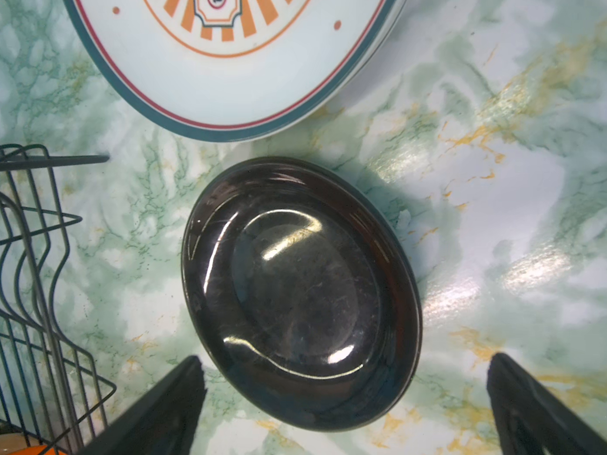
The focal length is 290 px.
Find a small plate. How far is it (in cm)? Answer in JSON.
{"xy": [226, 38], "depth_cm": 13.3}
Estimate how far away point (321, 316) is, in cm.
17.7
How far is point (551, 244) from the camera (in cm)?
13.6
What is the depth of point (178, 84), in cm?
14.1
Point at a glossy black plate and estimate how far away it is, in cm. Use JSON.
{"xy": [299, 277], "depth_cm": 17.8}
